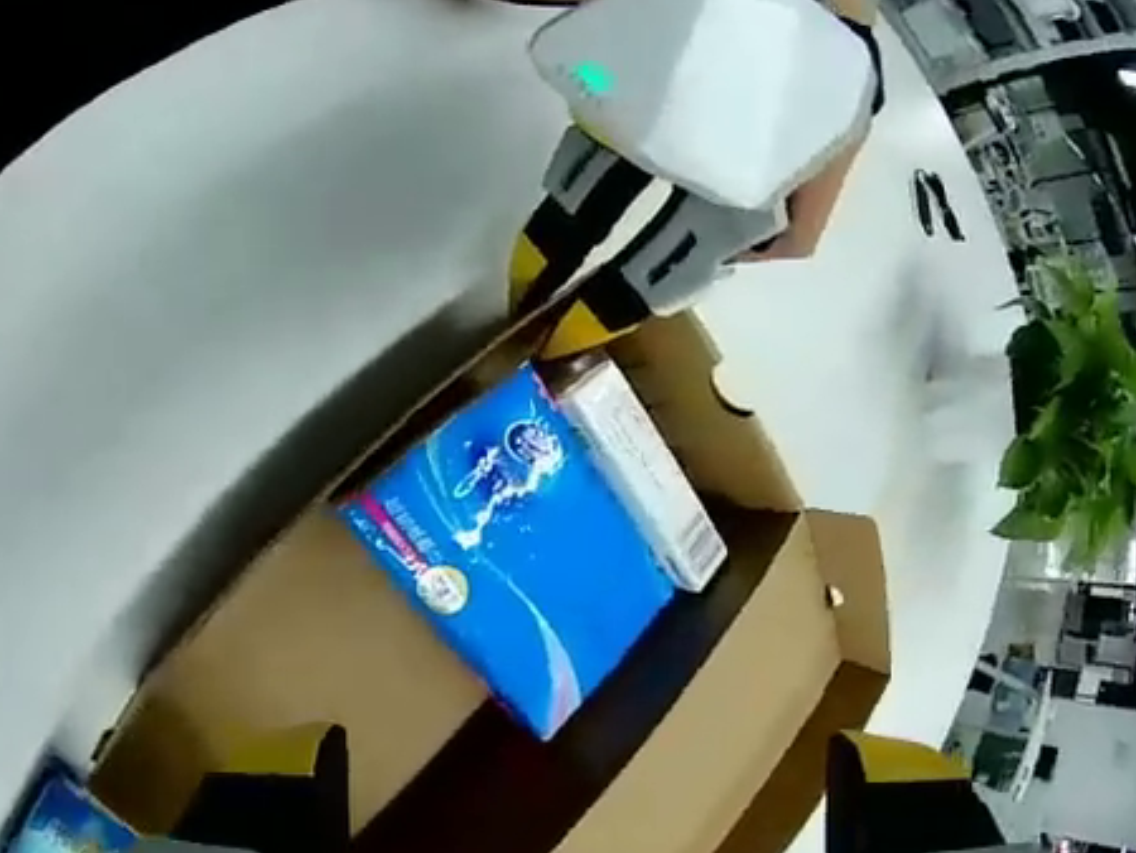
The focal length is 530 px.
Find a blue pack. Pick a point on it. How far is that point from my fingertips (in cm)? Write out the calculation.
Where the fingertips would meet: pixel (604, 718), depth ~ 12.8 cm
Blue pack: pixel (523, 546), depth ~ 20.7 cm
Forward = object depth - fingertip depth = 20.7 - 12.8 = 7.9 cm
Right of the fingertips ~ -2.6 cm
Down from the fingertips ~ -3.8 cm
Total distance = sqrt(forward**2 + right**2 + down**2) = sqrt(7.9**2 + (-2.6)**2 + (-3.8)**2) = 9.1 cm
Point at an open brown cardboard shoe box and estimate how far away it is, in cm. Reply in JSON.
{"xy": [730, 717], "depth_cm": 24.2}
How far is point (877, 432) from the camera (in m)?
0.47
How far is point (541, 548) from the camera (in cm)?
21.2
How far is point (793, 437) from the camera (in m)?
0.39
